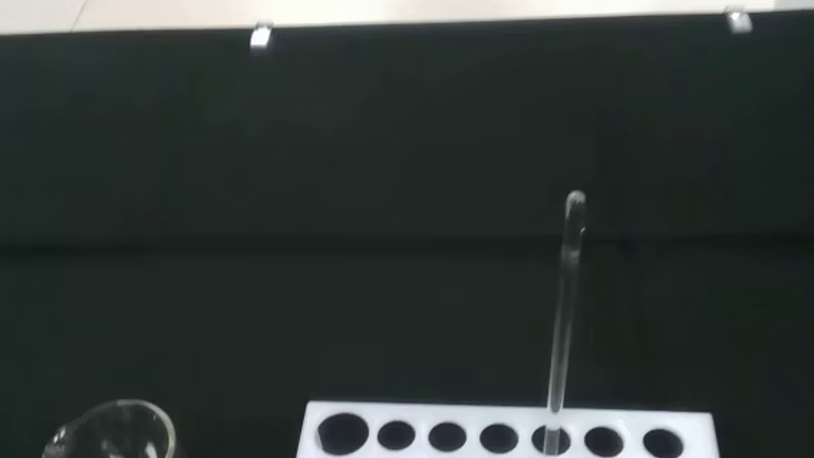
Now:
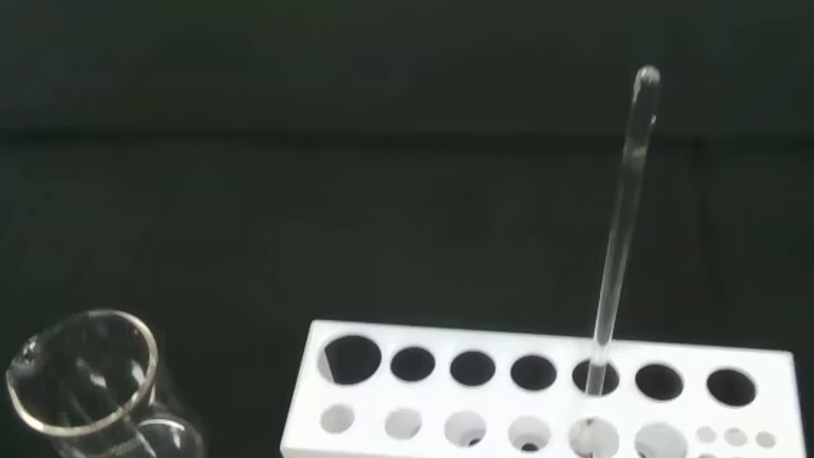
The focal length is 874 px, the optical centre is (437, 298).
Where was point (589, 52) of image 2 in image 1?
[532, 164]
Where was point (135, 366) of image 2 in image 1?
[152, 450]
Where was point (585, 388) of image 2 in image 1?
[542, 449]
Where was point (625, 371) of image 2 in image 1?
[575, 433]
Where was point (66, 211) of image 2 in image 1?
[73, 317]
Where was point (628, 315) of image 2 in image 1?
[577, 389]
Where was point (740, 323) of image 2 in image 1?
[672, 394]
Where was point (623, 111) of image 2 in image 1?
[561, 220]
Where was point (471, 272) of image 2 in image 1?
[440, 357]
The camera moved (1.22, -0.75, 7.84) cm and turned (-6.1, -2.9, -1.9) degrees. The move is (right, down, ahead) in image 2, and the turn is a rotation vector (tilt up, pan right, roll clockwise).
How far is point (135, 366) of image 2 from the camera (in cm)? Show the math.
In image 1: (152, 450)
Lens distortion: small
Without the rotation = (152, 450) rotated by (6.1, 2.9, 1.9) degrees = (200, 345)
Parallax in x = 200 − 135 = 65 px
Pixels from centre = 200 − 437 = -237 px
Depth = (focal length × move right − pixels from centre × move ahead) / parallax = (874 × 1.22 − (-237) × 7.84) / 65 = (1066.28 − (-1858.08)) / 65 = 2924.36 / 65 = 45.0 cm
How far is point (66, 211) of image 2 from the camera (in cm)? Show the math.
In image 1: (73, 317)
Lens distortion: small
Without the rotation = (73, 317) rotated by (6.1, 2.9, 1.9) degrees = (124, 213)
Parallax in x = 124 − 66 = 58 px
Pixels from centre = 124 − 437 = -313 px
Depth = (focal length × move right − pixels from centre × move ahead) / parallax = (874 × 1.22 − (-313) × 7.84) / 58 = (1066.28 − (-2453.92)) / 58 = 3520.2 / 58 = 60.7 cm
